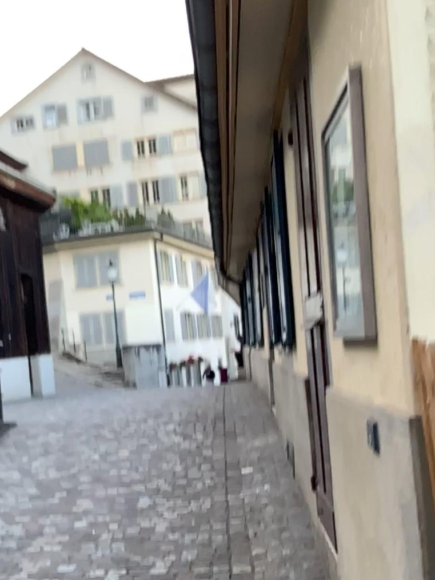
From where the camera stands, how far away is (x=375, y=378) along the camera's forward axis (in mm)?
2653

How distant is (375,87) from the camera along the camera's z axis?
232 cm

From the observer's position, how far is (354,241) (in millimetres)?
2716

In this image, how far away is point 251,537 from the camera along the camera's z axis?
16.2 ft
